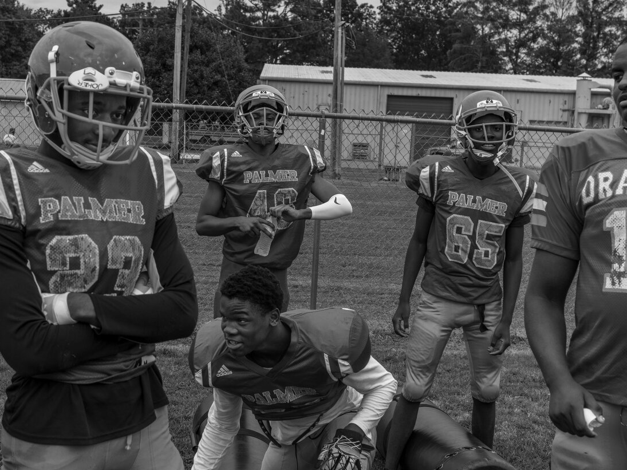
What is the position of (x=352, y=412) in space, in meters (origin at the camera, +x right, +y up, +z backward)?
(0.19, -0.86, -3.92)

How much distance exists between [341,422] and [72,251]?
2.06 metres

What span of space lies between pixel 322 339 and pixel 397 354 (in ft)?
12.4

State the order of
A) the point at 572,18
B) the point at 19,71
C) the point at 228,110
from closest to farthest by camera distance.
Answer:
1. the point at 228,110
2. the point at 19,71
3. the point at 572,18

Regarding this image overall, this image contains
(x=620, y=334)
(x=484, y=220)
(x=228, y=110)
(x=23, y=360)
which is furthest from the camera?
(x=228, y=110)

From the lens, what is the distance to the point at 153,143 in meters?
13.9

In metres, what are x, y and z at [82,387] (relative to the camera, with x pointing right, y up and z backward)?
(-0.65, -0.43, -2.22)

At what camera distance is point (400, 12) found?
79.7 m

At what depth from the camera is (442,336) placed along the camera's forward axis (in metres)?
4.83

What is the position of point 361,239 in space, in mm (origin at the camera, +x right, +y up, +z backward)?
(699, -67, -11984)

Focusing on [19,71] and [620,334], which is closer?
[620,334]

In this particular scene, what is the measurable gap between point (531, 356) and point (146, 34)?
3251cm

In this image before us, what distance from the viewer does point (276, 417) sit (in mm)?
3815

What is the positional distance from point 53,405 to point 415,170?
3.34 metres

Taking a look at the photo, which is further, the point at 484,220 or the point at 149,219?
the point at 484,220

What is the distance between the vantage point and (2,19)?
51.8 m

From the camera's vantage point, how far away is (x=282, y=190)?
5.31 m

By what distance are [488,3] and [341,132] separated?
64661mm

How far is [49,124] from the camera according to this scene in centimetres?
224

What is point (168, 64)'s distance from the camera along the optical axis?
111 ft

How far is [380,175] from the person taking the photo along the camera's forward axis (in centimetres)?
1139

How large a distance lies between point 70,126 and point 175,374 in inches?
170

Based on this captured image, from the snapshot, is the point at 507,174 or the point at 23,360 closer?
the point at 23,360
